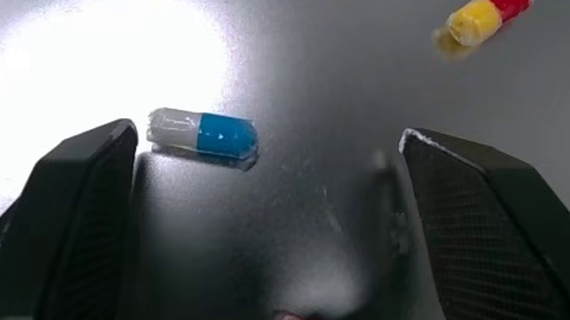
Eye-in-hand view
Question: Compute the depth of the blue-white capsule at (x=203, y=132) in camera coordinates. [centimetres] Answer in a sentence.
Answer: The distance from the camera to the blue-white capsule at (x=203, y=132) is 11.0 cm.

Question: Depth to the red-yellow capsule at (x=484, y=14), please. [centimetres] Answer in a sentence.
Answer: The red-yellow capsule at (x=484, y=14) appears at a camera distance of 12.0 cm.

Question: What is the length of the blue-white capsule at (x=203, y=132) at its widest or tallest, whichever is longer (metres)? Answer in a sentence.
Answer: The length of the blue-white capsule at (x=203, y=132) is about 0.023 m.

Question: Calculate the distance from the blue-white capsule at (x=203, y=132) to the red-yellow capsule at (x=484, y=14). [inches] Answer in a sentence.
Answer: The estimated distance from the red-yellow capsule at (x=484, y=14) to the blue-white capsule at (x=203, y=132) is 2.7 in.

